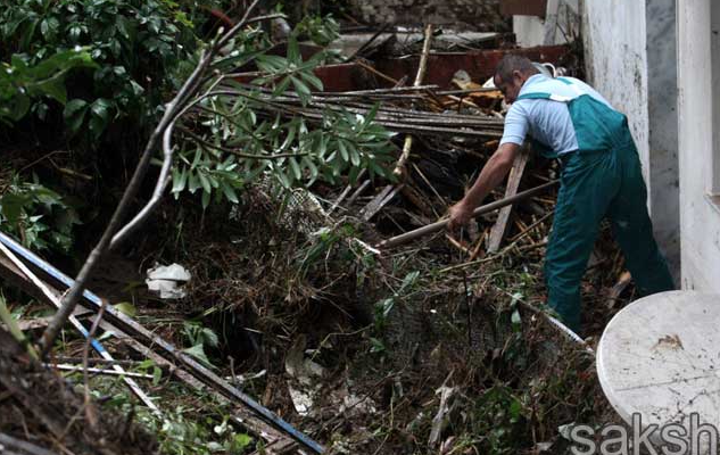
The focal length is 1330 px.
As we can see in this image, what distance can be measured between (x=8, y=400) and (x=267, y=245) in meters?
4.87

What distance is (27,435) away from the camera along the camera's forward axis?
9.62 feet

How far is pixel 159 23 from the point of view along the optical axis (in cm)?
793

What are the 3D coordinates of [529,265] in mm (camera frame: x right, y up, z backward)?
(1100, -247, -8583)

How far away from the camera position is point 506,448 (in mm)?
6530

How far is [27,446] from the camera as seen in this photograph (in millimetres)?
2689

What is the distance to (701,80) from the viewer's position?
7464 mm

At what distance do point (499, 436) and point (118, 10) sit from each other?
11.0ft

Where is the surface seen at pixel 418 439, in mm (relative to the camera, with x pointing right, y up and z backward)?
(295, -1077, -6756)

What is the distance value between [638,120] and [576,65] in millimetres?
2403

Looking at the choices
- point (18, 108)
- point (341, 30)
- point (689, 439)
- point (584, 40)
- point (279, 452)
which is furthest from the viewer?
point (341, 30)

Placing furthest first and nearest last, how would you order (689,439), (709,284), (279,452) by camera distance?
(709,284)
(279,452)
(689,439)

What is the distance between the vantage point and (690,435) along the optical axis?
16.6ft

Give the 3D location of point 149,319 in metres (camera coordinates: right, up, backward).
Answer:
(-1.18, -0.51, -7.53)

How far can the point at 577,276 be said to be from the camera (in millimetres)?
7722

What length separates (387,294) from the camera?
748cm

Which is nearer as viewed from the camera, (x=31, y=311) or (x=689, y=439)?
(x=689, y=439)

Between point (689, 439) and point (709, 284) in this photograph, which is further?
point (709, 284)

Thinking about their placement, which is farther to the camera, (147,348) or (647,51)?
(647,51)

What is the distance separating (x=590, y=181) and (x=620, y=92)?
211cm

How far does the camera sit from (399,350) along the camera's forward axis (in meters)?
7.38

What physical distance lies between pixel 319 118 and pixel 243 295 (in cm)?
133

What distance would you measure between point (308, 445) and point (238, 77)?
3608 mm
